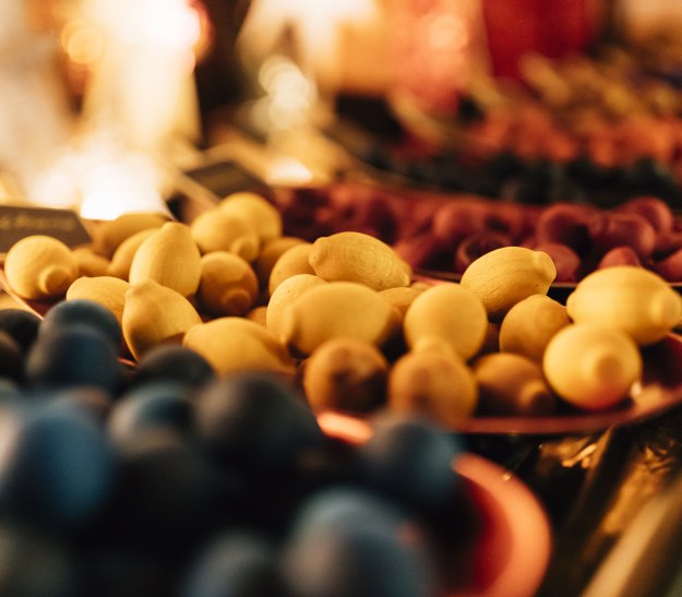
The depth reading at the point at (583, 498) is 35.6 cm.
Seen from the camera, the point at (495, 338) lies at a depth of 38.7 cm.
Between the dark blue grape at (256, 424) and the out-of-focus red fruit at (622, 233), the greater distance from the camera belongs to the out-of-focus red fruit.
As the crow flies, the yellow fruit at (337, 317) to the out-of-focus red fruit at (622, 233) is 16.1 cm.
